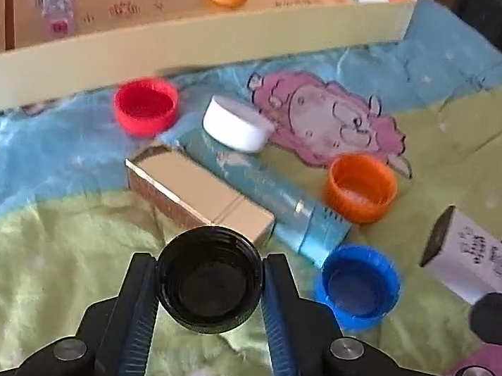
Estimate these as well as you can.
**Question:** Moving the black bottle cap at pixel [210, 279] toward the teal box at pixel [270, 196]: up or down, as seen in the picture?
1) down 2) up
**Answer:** 2

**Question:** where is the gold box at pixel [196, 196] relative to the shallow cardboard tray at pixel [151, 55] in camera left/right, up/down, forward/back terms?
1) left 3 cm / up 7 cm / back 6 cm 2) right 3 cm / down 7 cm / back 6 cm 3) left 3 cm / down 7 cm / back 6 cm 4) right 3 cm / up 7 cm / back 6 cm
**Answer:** 2

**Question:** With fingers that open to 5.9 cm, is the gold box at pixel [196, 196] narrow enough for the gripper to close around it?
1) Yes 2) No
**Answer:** 1

